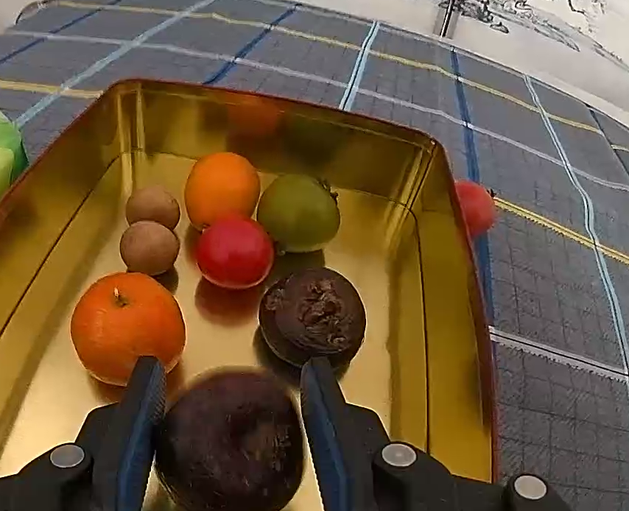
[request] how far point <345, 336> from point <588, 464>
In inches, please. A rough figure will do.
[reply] 5 inches
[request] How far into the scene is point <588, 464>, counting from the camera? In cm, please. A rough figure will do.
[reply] 17 centimeters
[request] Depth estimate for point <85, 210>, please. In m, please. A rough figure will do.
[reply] 0.20 meters
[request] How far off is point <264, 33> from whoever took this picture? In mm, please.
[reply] 427 millimeters
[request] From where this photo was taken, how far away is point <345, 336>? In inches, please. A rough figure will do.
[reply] 7 inches
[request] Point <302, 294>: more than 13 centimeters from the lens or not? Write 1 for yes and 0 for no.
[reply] 1
